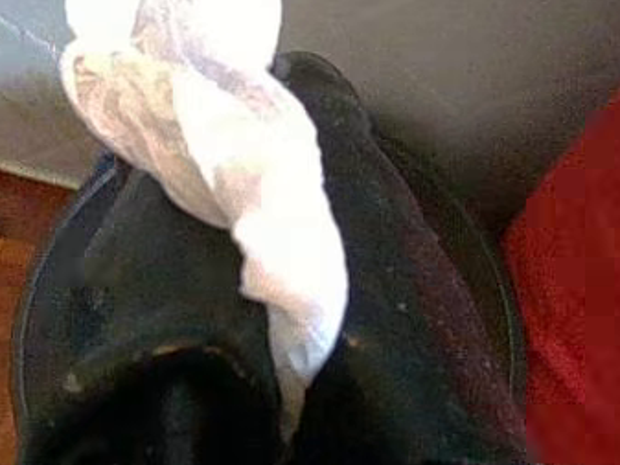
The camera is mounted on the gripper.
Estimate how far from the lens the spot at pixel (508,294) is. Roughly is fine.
40 cm.
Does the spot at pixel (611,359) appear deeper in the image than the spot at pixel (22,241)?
No.
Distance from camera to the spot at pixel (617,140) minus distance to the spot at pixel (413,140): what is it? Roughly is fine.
-20 cm.
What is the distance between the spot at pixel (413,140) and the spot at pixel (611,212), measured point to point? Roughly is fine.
20 cm.
